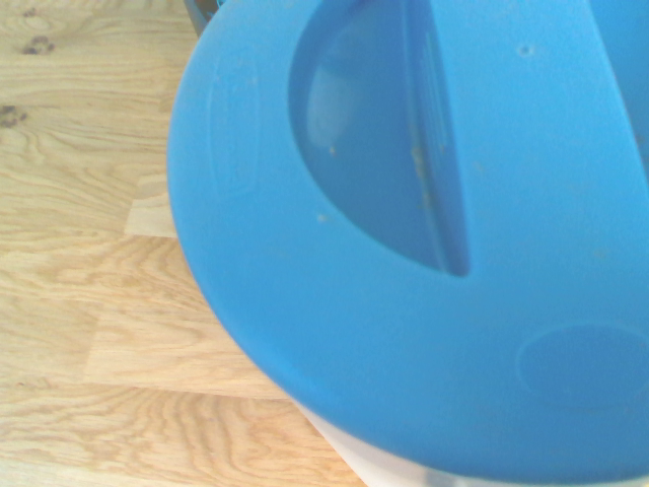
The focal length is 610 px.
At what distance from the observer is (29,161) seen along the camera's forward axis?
44.6 cm

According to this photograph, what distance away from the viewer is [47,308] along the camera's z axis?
398 mm

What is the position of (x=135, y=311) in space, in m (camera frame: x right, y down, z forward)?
(-0.121, 0.047, 0.393)

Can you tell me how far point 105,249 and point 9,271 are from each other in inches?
2.55

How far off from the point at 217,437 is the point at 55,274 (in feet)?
0.51

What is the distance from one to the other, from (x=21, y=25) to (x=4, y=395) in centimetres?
29.8

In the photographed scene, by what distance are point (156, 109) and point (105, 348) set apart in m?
0.18

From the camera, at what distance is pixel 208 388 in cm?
37.0

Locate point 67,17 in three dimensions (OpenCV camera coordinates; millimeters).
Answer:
(-208, -177, 499)

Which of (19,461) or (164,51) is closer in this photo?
(19,461)

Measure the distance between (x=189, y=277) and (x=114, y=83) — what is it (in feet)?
0.57

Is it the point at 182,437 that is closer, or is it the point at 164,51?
the point at 182,437

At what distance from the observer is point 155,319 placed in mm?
390

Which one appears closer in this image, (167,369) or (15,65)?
(167,369)

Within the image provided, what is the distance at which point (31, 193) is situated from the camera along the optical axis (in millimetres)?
435

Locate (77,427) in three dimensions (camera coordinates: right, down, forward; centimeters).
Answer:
(-14.6, 11.2, 36.6)

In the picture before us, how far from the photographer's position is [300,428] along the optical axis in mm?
357

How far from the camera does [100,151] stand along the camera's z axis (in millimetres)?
445

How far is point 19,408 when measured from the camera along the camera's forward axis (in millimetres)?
374

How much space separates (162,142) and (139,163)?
0.89 inches

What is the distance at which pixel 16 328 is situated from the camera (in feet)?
1.30
